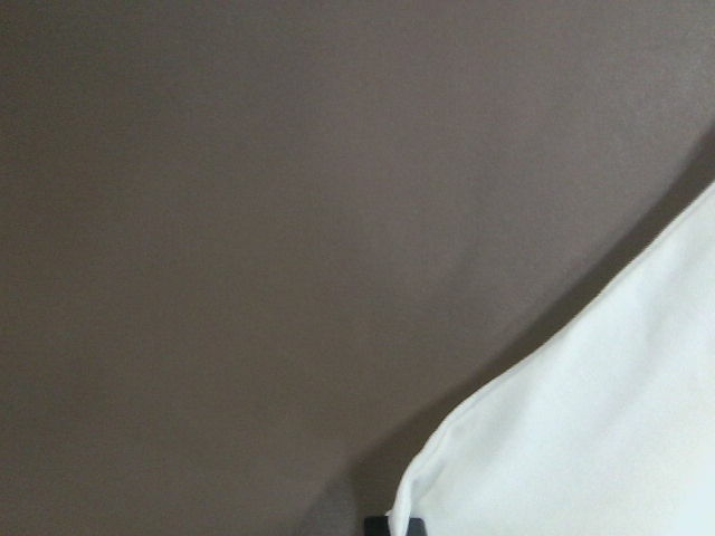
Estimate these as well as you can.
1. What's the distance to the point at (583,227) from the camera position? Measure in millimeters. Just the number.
173
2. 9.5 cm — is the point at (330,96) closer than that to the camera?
no
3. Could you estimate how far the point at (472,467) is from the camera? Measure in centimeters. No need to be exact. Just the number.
17
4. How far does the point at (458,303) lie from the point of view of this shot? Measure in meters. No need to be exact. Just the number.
0.17
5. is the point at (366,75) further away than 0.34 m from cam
no
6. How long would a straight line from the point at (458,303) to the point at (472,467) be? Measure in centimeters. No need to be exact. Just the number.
5
